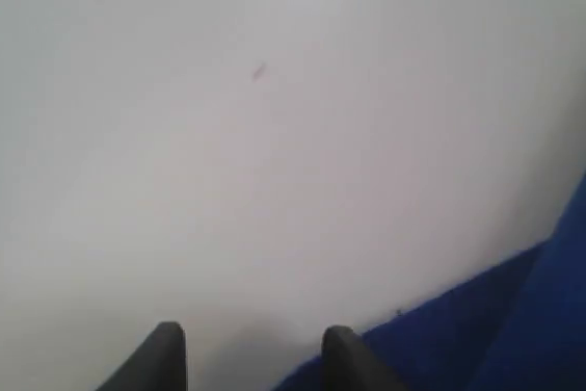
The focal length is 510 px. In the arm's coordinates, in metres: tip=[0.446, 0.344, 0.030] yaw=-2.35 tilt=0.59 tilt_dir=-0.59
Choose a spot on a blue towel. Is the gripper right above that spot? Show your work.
Blue towel: pixel (461, 386)
Spot straight below the gripper: (255, 362)
Error right in the image ≈ 0.051 m
Error up in the image ≈ -0.005 m
Image right, in the arm's axes = (cos(yaw), sin(yaw)) = (cos(-2.35), sin(-2.35)) = (-0.703, -0.711)
Image up, in the arm's axes = (-sin(yaw), cos(yaw)) = (0.711, -0.703)
Move = error right × image right + error up × image up = 0.051 × (-0.703, -0.711) + (-0.005) × (0.711, -0.703) = (-0.039, -0.033) m
New position = tip + move = (0.446, 0.344) + (-0.039, -0.033) = (0.407, 0.311) m
Distance to move = √((-0.039)² + (-0.033)²) = 0.051 m
Lined up (within 0.02 m)? 0.051 ≥ 0.02, so no
